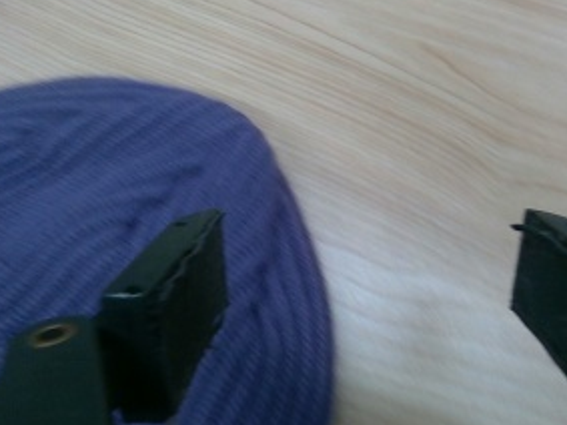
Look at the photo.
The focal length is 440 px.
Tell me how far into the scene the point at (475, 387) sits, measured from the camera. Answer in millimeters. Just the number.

139

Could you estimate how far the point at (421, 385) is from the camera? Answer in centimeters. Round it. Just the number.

14

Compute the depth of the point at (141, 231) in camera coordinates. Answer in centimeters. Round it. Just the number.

16

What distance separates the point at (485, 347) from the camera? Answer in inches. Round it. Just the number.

6

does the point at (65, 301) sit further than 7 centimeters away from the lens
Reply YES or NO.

YES

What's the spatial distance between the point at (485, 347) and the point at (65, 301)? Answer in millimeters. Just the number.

145

